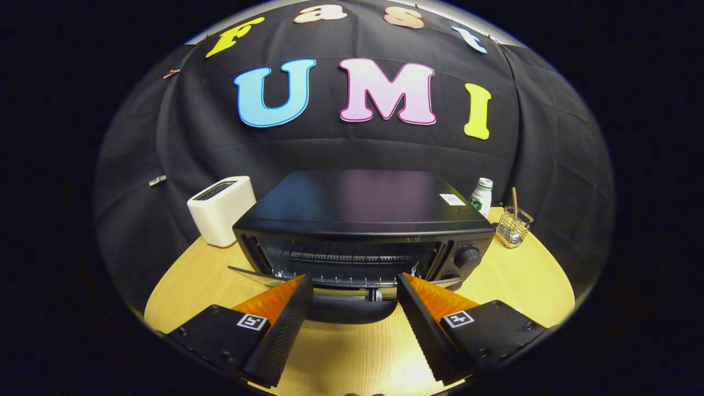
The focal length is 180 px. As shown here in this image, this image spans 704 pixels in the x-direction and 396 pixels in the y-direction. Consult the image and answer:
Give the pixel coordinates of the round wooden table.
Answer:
(522,286)

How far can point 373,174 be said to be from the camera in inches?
13.40

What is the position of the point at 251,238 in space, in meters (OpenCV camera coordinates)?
(-0.127, 0.046, 0.187)

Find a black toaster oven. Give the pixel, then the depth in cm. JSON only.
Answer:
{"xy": [358, 205], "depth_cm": 22.5}

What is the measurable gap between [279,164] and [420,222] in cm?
59.1

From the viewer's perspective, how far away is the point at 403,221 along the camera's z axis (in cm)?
19.2

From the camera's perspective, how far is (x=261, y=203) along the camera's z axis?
0.759 feet

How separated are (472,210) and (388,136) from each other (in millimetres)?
493

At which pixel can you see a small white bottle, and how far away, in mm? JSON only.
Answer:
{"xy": [482, 197], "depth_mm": 357}

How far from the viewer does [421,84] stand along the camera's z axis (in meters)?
0.50

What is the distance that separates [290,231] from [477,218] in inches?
8.94

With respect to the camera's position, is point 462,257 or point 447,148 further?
point 447,148

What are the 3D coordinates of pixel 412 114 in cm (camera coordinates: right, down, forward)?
(20.4, -38.3, 56.4)

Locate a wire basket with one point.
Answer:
(512,226)

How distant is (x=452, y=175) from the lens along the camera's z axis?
697mm

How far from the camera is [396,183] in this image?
298 mm

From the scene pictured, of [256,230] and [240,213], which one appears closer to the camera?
[256,230]

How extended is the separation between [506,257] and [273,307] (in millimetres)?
508

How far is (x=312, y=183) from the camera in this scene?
11.82 inches

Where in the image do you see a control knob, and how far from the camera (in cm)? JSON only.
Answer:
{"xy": [468, 256], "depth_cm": 18.3}

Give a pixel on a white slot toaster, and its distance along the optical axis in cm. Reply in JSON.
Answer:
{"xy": [221, 210], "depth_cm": 35.7}

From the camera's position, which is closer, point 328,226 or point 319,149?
point 328,226

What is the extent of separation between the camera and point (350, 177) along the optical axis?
0.32 metres
